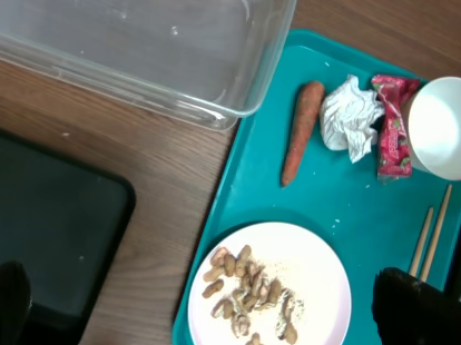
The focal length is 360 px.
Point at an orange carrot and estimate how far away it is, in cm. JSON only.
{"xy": [311, 95], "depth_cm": 41.0}
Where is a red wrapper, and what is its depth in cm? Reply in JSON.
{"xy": [395, 89], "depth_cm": 41.9}
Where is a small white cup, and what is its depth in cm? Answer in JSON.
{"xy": [450, 117], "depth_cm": 43.3}
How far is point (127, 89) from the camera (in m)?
0.40
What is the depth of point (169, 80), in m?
0.41
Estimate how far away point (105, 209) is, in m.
0.40
